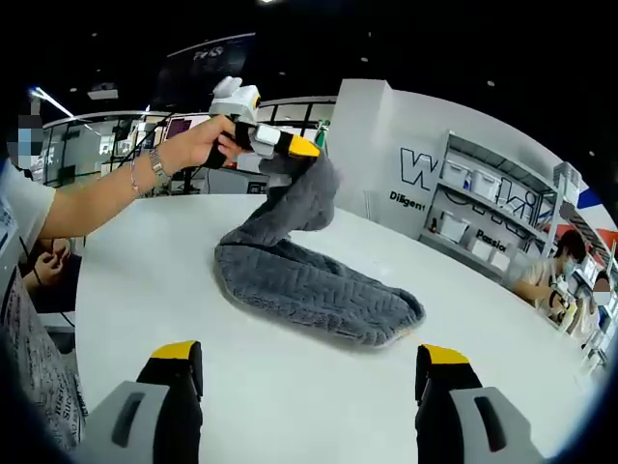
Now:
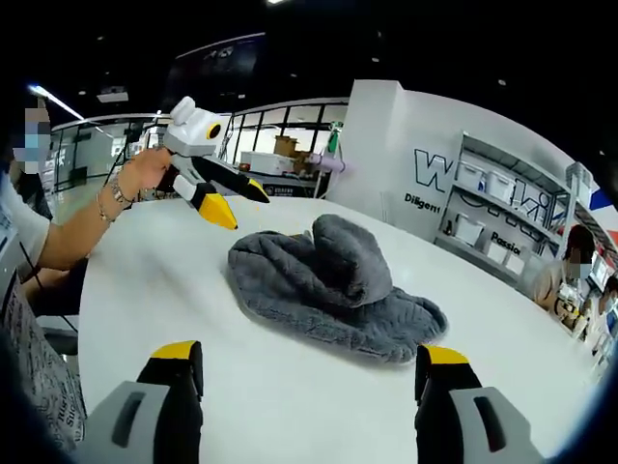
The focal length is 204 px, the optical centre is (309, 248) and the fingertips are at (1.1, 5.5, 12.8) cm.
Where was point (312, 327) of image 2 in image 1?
[292, 311]
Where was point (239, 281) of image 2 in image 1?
[225, 272]
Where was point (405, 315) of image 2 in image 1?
[382, 303]
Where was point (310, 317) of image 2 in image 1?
[291, 303]
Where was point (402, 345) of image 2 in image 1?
[377, 329]
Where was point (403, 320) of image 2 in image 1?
[380, 308]
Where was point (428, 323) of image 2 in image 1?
[405, 312]
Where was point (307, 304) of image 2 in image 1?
[288, 291]
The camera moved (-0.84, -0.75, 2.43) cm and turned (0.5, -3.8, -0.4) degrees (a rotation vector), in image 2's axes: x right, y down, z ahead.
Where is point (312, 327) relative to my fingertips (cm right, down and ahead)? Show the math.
In image 1: (292, 311)
Lens distortion: too large to triangulate
Depth by eye ≈ 22.2 cm
Right of the camera ≈ 0.4 cm
Down from the camera ≈ 9.1 cm
Offset = (right, down, depth) - fingertips = (0.4, 9.1, 22.2) - (1.1, 5.5, 12.8) = (-0.7, 3.6, 9.4) cm
Would closing now pinch that exact spot? no
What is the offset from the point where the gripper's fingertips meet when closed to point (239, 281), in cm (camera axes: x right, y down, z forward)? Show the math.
In image 1: (225, 272)
Lens distortion: small
Without the rotation = (225, 272) rotated by (-0.5, 3.8, 0.4) degrees = (240, 273)
Parallax in y = 273 - 281 = -8 px, too small to triangulate
Depth by eye ≈ 26.3 cm
Right of the camera ≈ -9.4 cm
Down from the camera ≈ 4.6 cm
Offset = (right, down, depth) - fingertips = (-9.4, 4.6, 26.3) - (1.1, 5.5, 12.8) = (-10.5, -0.9, 13.5) cm
Would closing now pinch that exact spot? no
